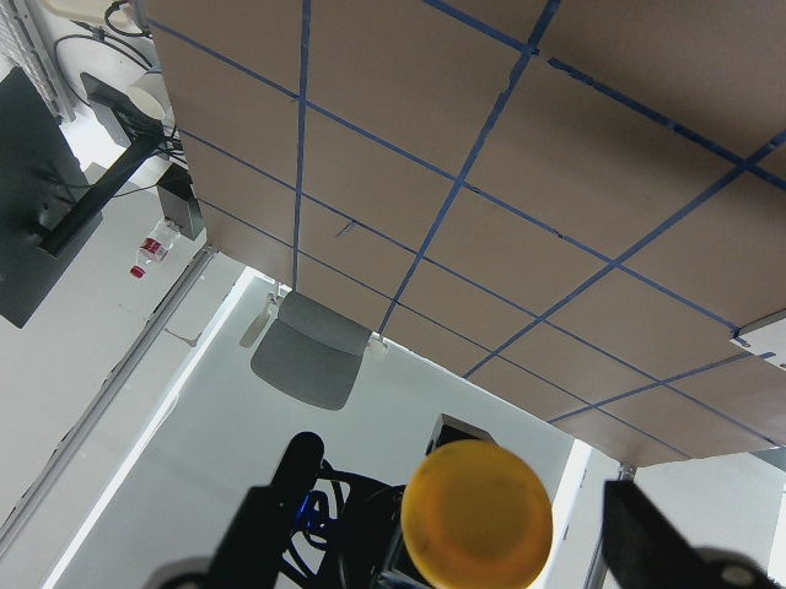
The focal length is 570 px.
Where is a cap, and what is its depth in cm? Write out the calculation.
Location: (478, 517)
Edges: (400, 513), (552, 513)
Size in pixels = 552 - 400 = 152 px
Physical size: about 5.4 cm
Distance = focal length * physical size / size in pixels = 570 * 5.4 / 152 = 20.2 cm
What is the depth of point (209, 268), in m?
1.43
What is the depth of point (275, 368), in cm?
219.6
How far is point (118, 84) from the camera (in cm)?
111.0
